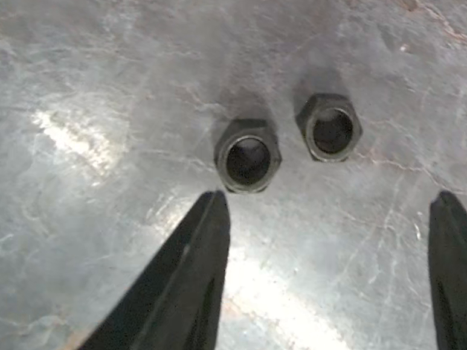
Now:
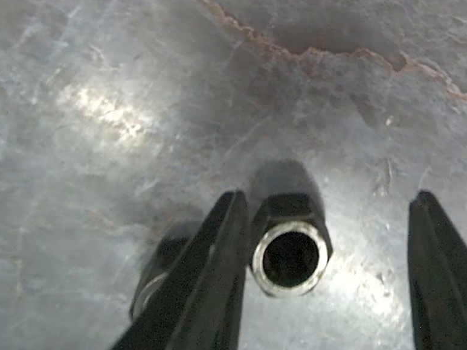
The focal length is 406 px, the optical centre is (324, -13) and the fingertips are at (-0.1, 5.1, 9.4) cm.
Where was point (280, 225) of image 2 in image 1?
[327, 105]
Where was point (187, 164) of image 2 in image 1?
[258, 61]
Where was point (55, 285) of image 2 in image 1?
[151, 145]
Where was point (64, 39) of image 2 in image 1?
out of view
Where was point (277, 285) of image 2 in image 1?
[322, 151]
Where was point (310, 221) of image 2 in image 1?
[346, 108]
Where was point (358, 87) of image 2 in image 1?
[383, 19]
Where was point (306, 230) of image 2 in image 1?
[344, 111]
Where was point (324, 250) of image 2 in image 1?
[356, 128]
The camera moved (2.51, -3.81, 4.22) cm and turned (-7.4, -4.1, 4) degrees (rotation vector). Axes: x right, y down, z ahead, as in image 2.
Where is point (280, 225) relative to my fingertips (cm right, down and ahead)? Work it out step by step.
Same point in image 1: (327, 105)
Lens distortion: small
With the camera's turn undone = (327, 105) rotated by (7.4, 4.1, -4) degrees = (362, 49)
Parallax in y = 49 - 225 = -176 px
Pixels from centre = 49 - (-13) = 62 px
Depth = (focal length * move down - pixels from centre * move ahead) / parallax = (406 * (-3.81) - 62 * 4.22) / (-176) = (-1546.86 - 261.64) / (-176) = -1808.5 / (-176) = 10.3 cm
Right of the camera: about -1.1 cm
Down from the camera: about 5.7 cm
Offset = (right, down, depth) - fingertips = (-1.1, 5.7, 10.3) - (-0.1, 5.1, 9.4) = (-1.0, 0.6, 0.9) cm
Between the fingers? maybe
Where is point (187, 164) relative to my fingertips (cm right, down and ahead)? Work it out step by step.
Same point in image 1: (258, 61)
Lens distortion: small
With the camera's turn undone = (258, 61) rotated by (7.4, 4.1, -4) degrees = (292, 11)
Parallax in y = 11 - 164 = -153 px
Pixels from centre = 11 - (-13) = 24 px
Depth = (focal length * move down - pixels from centre * move ahead) / parallax = (406 * (-3.81) - 24 * 4.22) / (-153) = (-1546.86 - 101.28) / (-153) = -1648.14 / (-153) = 10.8 cm
Right of the camera: about -3.7 cm
Down from the camera: about 4.4 cm
Offset = (right, down, depth) - fingertips = (-3.7, 4.4, 10.8) - (-0.1, 5.1, 9.4) = (-3.6, -0.7, 1.4) cm
Between the fingers? no
